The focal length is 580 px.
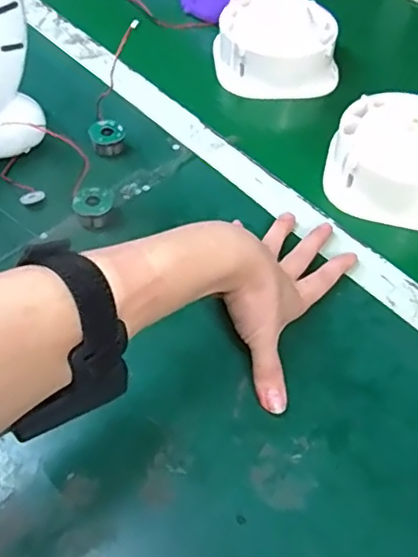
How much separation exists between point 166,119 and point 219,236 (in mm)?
255

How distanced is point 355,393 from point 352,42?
2.295ft

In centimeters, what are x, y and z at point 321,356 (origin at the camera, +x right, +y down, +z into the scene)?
(8.3, 5.7, 42.0)

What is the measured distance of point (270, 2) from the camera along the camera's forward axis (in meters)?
0.625

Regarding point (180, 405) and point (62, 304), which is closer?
point (62, 304)

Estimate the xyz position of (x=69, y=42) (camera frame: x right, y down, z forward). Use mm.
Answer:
(-155, -264, 651)

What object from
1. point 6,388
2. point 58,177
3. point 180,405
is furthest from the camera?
point 58,177

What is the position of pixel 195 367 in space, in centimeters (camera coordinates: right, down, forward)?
(-0.9, 6.2, 40.9)

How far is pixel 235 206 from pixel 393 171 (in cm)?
14.7

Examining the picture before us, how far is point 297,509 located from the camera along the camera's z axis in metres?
0.355

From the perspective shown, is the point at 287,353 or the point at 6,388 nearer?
the point at 6,388

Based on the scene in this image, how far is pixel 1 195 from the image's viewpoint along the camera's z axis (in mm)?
504

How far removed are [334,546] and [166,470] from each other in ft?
0.367

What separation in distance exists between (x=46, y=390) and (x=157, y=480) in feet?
0.384

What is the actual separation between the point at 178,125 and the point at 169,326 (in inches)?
9.20

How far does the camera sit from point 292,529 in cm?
34.7

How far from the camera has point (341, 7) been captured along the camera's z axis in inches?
34.88

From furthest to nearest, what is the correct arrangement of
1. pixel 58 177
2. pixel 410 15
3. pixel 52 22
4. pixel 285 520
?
pixel 410 15 > pixel 52 22 > pixel 58 177 > pixel 285 520

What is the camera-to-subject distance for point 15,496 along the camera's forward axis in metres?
0.361

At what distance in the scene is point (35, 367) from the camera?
273 mm

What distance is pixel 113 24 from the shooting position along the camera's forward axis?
730 mm

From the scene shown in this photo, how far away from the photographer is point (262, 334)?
15.15 inches

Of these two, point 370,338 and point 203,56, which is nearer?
point 370,338
